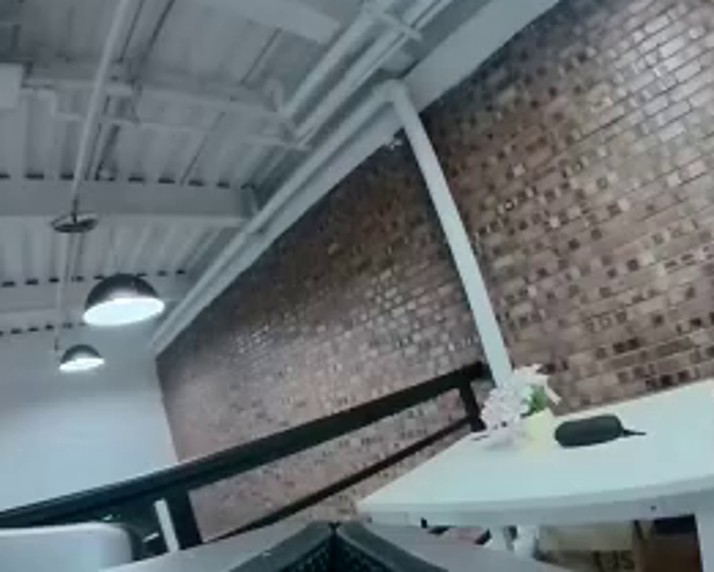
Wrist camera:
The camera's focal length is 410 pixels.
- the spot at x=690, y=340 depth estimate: 1.36 metres
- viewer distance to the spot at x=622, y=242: 1.55 metres
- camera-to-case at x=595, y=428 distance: 0.80 metres
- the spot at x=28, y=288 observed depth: 3.63 metres
